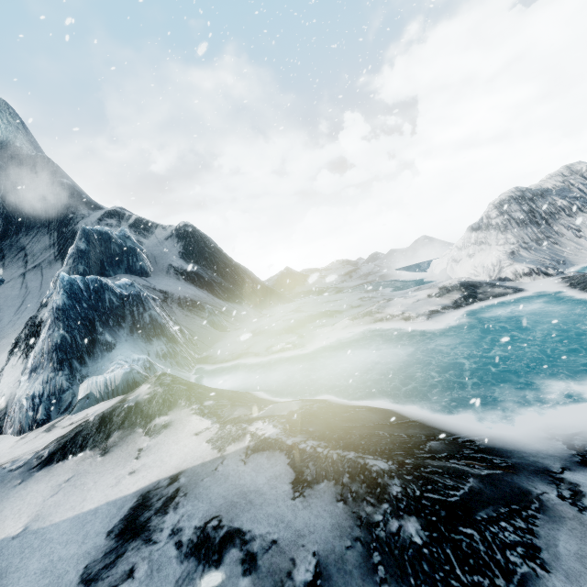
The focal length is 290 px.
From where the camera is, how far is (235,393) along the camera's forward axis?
8430 millimetres

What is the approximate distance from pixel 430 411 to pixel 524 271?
1274cm

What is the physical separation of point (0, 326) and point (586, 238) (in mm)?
36120

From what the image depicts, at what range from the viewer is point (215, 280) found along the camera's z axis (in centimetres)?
2584

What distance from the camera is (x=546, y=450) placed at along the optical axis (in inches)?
168

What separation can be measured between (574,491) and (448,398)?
3339 millimetres

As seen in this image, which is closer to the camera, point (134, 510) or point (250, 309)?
point (134, 510)

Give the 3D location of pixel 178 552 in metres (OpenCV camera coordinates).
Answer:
(-1.33, 2.99, 3.39)

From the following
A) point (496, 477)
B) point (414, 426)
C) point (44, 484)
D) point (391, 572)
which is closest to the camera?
point (391, 572)

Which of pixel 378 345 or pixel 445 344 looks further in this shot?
pixel 378 345

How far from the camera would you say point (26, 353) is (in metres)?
13.7

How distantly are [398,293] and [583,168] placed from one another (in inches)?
638

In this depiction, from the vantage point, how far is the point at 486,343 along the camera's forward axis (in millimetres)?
9133

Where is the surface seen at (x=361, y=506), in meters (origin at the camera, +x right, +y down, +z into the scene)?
(0.75, 2.36, 3.24)

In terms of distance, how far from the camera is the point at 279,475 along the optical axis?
13.3 ft

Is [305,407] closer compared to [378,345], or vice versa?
[305,407]

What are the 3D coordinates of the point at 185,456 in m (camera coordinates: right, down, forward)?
(-2.01, 3.04, 5.47)

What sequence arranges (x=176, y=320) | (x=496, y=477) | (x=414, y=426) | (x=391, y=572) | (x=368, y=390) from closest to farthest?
(x=391, y=572)
(x=496, y=477)
(x=414, y=426)
(x=368, y=390)
(x=176, y=320)

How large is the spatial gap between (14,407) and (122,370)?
14.7ft

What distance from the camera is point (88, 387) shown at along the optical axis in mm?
10281

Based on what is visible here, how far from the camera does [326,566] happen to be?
9.25 feet

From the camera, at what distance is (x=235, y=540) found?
330 cm

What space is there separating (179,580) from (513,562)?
10.8 feet
